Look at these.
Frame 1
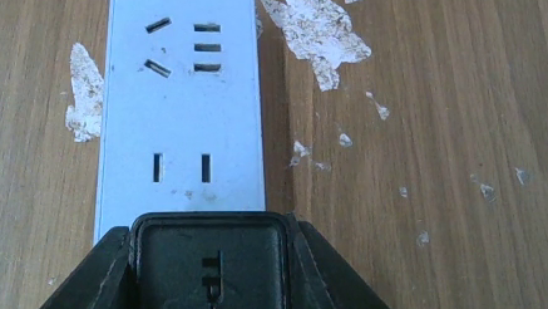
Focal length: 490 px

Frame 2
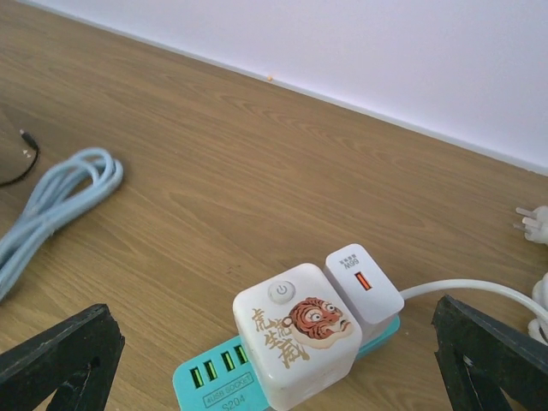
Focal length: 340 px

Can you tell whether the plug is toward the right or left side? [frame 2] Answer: Right.
